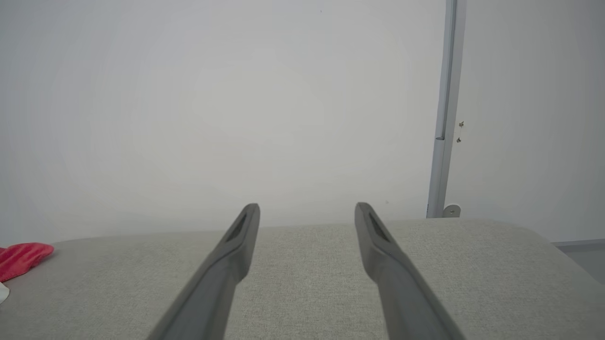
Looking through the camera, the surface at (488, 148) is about 557 mm away.
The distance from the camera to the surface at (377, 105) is 491 mm.
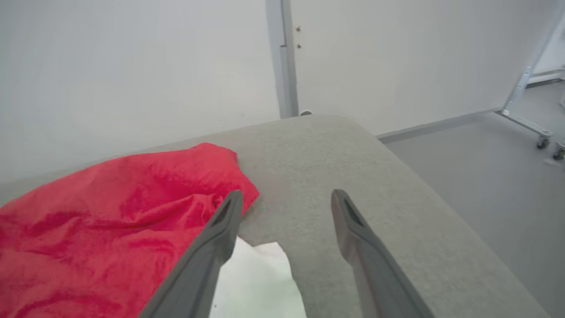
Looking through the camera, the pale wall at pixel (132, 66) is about 448 mm away.
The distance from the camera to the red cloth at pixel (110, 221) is 225 mm.
